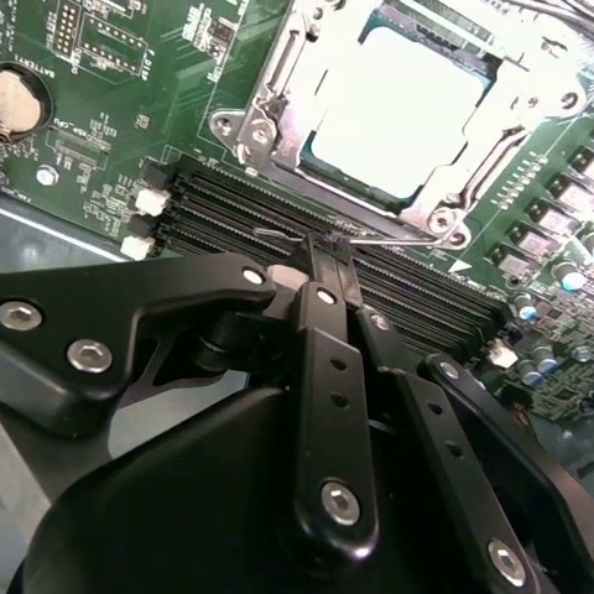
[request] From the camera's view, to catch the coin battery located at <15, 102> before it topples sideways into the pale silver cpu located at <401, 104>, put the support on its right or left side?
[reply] right
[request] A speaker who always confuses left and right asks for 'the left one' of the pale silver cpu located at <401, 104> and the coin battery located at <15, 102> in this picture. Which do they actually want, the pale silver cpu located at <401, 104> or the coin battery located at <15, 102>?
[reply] the pale silver cpu
